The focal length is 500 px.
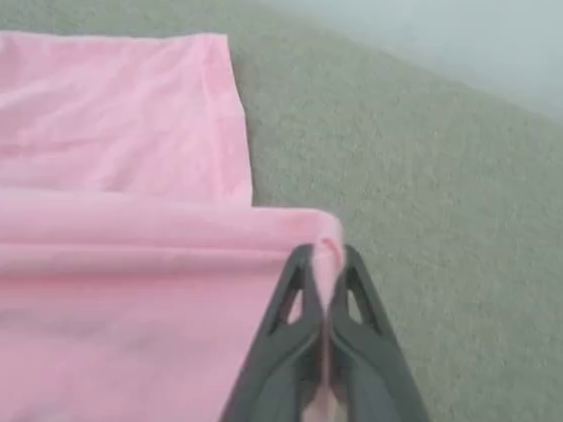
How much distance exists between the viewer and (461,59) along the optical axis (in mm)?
480

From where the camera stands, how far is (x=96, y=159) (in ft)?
0.862

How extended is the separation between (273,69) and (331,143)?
7.1 centimetres

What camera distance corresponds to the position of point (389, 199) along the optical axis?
28.4 cm

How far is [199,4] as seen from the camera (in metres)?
0.361

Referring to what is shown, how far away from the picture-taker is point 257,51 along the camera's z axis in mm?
340

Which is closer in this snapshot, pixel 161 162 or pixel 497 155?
pixel 161 162

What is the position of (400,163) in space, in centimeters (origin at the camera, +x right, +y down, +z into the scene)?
(7.3, -2.9, 30.1)

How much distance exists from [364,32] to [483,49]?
120 mm

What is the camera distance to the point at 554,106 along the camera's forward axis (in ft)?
1.569

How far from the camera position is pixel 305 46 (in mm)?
354

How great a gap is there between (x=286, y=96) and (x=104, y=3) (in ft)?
0.465

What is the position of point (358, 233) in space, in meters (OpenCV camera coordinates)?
(0.041, 0.012, 0.267)

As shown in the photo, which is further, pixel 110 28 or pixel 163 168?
pixel 110 28

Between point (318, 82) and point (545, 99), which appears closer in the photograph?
point (318, 82)

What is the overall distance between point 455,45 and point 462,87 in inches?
5.26

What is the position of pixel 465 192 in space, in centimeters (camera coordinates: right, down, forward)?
(11.3, -1.1, 29.6)

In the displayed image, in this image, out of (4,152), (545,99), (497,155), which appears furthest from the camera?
(545,99)

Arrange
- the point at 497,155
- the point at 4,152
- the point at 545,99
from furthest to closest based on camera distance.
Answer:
the point at 545,99
the point at 497,155
the point at 4,152

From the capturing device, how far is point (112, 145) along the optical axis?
27.0cm

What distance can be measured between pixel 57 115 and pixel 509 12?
1.229ft

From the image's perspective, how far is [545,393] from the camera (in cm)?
23.7

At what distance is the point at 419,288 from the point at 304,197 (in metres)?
0.079
